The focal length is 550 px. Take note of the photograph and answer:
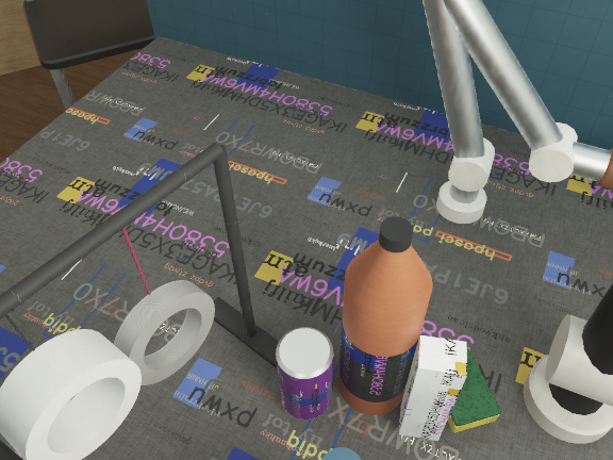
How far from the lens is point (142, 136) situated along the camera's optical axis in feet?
3.529

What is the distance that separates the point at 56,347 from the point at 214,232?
463mm

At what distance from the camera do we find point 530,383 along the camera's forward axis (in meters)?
0.696

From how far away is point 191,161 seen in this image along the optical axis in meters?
0.500

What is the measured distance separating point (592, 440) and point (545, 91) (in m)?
0.594

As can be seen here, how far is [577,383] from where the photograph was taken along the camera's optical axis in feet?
1.996

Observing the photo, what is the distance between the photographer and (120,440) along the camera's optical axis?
0.690 meters

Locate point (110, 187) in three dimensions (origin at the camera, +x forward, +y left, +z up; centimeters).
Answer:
(98.4, 34.8, 7.5)

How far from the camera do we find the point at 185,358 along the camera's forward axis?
2.013 ft

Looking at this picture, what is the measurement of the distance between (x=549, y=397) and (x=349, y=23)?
745 mm

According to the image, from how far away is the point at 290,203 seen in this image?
0.952 meters

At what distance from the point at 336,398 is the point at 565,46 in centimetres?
67.7

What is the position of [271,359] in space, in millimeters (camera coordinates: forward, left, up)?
(746, 47, -174)

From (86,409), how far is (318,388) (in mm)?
251

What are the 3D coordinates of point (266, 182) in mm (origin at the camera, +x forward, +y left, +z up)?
(987, 71, 84)

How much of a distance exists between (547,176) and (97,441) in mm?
666

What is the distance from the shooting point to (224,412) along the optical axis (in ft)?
2.334

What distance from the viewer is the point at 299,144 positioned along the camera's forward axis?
105.4 centimetres
